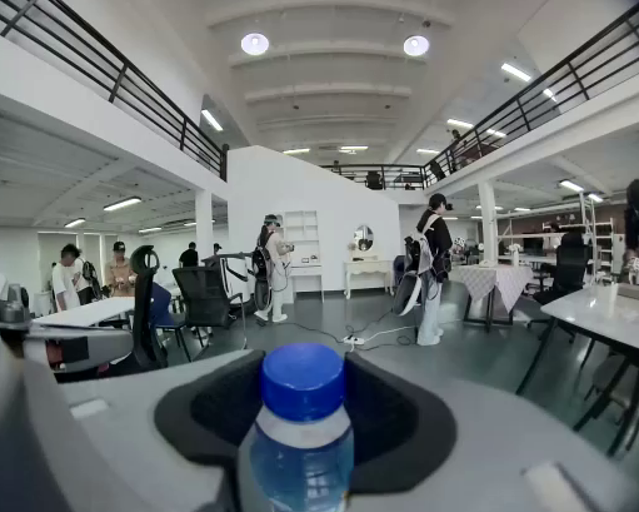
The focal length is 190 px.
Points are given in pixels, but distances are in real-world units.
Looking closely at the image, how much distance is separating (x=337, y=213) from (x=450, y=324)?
9.772 feet

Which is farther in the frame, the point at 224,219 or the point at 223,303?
the point at 224,219

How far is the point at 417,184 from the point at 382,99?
3.195 m

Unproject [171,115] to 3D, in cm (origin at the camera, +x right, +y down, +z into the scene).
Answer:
(-240.5, -236.4, 217.5)

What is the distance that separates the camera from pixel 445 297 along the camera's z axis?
3326mm

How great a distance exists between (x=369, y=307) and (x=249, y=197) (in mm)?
3431

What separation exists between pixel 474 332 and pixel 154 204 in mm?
6523

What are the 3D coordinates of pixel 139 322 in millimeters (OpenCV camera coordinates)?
(-950, 353, 720)

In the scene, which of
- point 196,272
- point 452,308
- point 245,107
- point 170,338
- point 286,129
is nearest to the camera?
point 196,272

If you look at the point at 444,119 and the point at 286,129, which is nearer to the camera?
the point at 444,119

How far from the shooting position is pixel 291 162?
4051mm

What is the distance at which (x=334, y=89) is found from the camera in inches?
185.81

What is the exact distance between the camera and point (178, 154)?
2.270m

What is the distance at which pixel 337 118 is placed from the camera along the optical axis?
623.7 centimetres

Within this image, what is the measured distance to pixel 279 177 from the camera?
4.030 metres

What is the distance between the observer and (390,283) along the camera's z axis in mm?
3934

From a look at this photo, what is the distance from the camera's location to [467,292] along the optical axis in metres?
3.427

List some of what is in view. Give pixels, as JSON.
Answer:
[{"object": "small clear plastic bottle", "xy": [301, 466]}]
